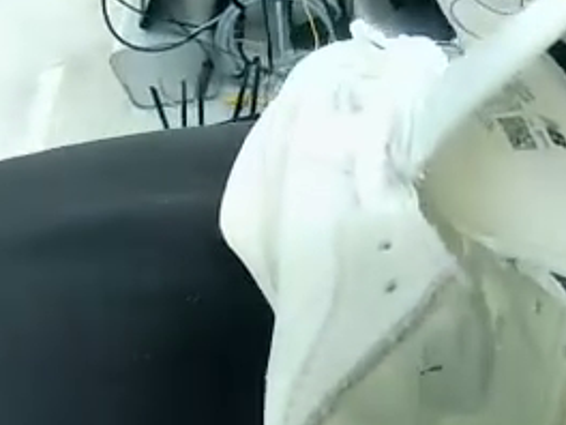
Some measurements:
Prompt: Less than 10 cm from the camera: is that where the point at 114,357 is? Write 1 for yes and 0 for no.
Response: 0

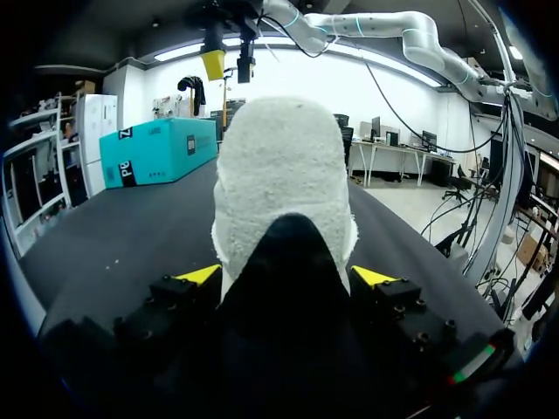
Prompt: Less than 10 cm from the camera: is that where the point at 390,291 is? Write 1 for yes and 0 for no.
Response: 1

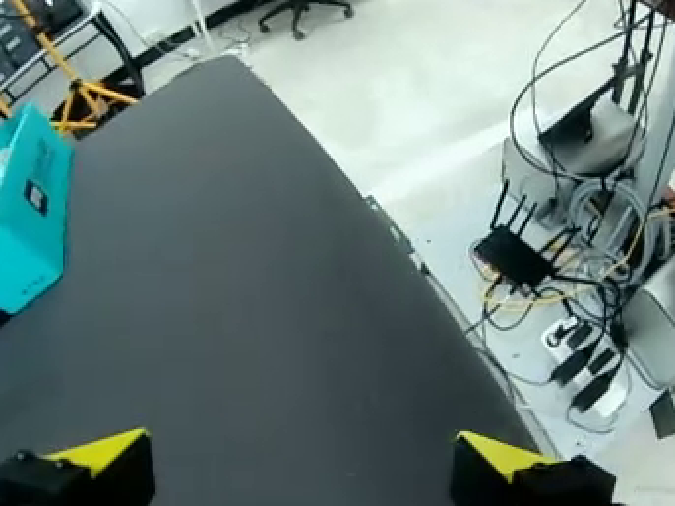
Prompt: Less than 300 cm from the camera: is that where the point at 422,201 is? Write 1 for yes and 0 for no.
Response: 1

